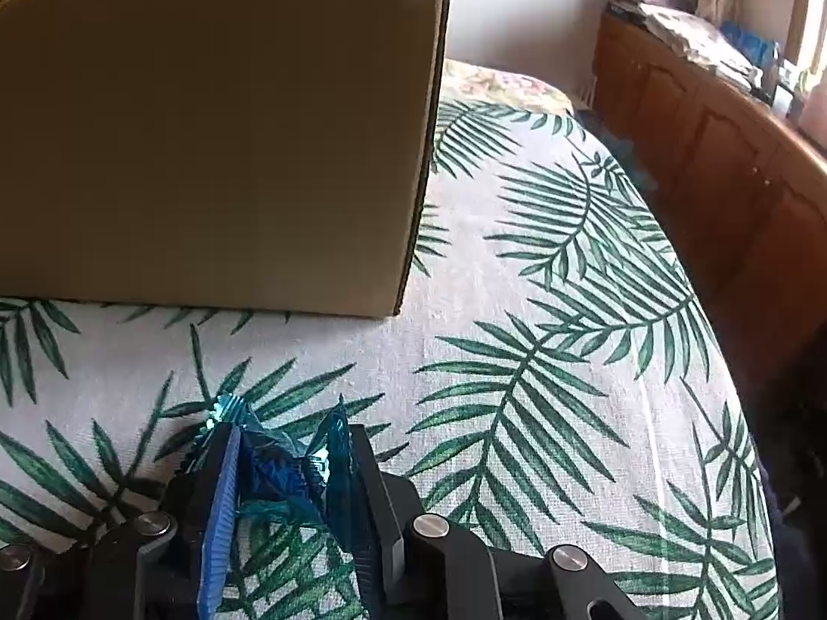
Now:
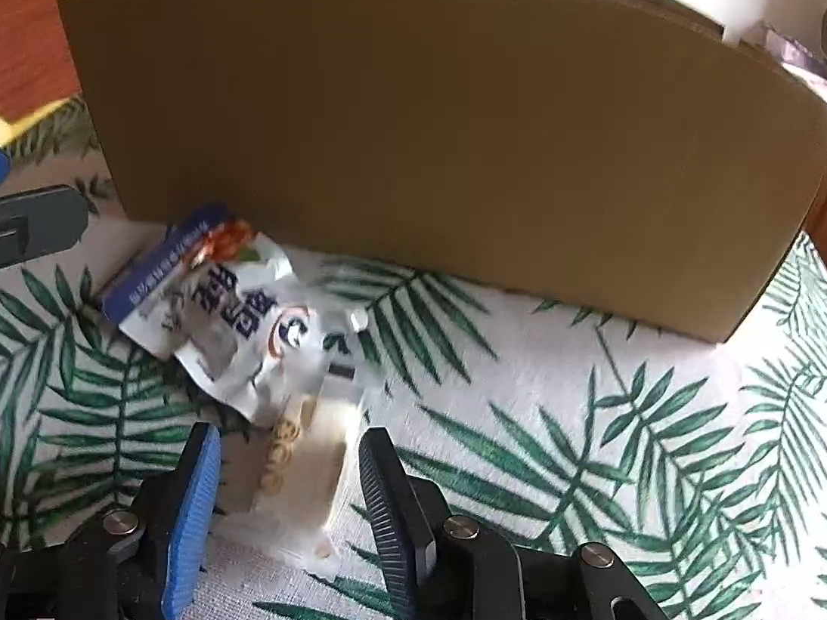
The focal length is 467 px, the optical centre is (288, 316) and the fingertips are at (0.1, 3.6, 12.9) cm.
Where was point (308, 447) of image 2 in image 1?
out of view
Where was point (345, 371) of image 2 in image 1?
out of view
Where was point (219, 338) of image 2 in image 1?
out of view
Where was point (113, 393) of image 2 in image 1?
out of view
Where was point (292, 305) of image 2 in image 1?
out of view
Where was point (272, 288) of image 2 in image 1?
out of view
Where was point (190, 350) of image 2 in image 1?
out of view
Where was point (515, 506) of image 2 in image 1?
[49, 521]
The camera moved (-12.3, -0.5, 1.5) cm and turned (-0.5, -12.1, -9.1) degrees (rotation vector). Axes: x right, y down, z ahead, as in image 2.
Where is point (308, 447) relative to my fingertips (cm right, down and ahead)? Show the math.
Match in image 1: out of view, so can't triangulate
Estimated depth ≈ 12.4 cm
Right of the camera = (x - centre x) * depth / focal length = (308 - 288) * 12.4 / 467 = 0.5 cm
Down from the camera = (y - centre y) * depth / focal length = (447 - 316) * 12.4 / 467 = 3.5 cm
From the fingertips = (right, down, depth) - fingertips = (0.5, 3.5, 12.4) - (0.1, 3.6, 12.9) = (0.4, -0.1, -0.5) cm
Between the fingers? yes
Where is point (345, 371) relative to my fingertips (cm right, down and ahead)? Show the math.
Match in image 1: out of view, so can't triangulate
Estimated depth ≈ 14.7 cm
Right of the camera = (x - centre x) * depth / focal length = (345 - 288) * 14.7 / 467 = 1.8 cm
Down from the camera = (y - centre y) * depth / focal length = (371 - 316) * 14.7 / 467 = 1.7 cm
From the fingertips = (right, down, depth) - fingertips = (1.8, 1.7, 14.7) - (0.1, 3.6, 12.9) = (1.7, -1.9, 1.8) cm
Between the fingers? no
